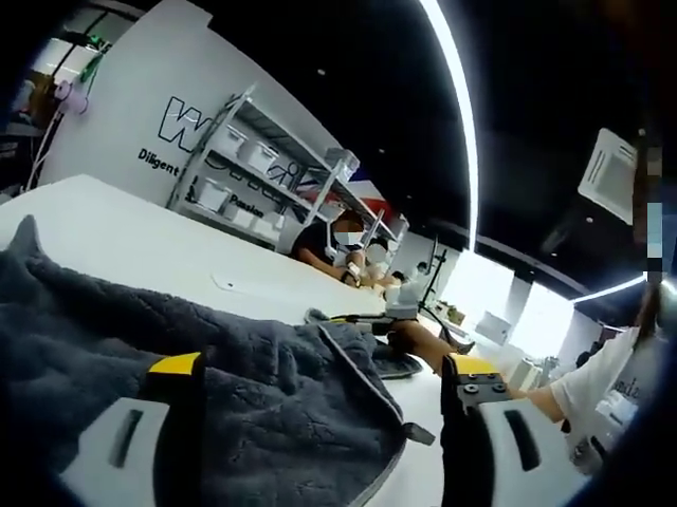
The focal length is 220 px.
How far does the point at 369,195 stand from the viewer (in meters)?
4.800

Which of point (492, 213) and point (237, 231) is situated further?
point (492, 213)

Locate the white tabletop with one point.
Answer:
(127, 238)

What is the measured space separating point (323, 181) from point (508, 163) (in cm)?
282.2

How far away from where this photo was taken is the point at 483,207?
3.638 metres

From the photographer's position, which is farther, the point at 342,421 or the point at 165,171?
the point at 165,171

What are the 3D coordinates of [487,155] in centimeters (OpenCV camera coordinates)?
(217.3, -139.4, 231.4)

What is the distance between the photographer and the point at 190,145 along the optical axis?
1.862 m

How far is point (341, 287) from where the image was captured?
3.688ft

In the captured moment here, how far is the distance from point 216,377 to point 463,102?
7.395ft

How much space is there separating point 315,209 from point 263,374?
2612mm

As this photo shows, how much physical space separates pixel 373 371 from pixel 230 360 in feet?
0.491

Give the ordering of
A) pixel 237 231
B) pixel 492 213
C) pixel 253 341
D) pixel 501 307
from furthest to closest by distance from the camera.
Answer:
pixel 501 307 → pixel 492 213 → pixel 237 231 → pixel 253 341

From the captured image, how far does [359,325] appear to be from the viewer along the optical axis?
0.404m

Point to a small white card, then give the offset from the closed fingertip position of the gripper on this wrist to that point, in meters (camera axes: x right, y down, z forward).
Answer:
(225,283), offset (-0.192, 0.001, 0.254)

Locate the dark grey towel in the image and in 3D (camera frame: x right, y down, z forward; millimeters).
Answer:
(212, 358), at (-94, 82, 145)

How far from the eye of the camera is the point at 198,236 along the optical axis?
59.2 centimetres

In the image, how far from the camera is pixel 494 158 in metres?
2.272

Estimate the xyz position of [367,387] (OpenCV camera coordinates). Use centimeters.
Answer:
(3.5, 12.7, 18.7)

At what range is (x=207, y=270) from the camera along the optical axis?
0.384 meters
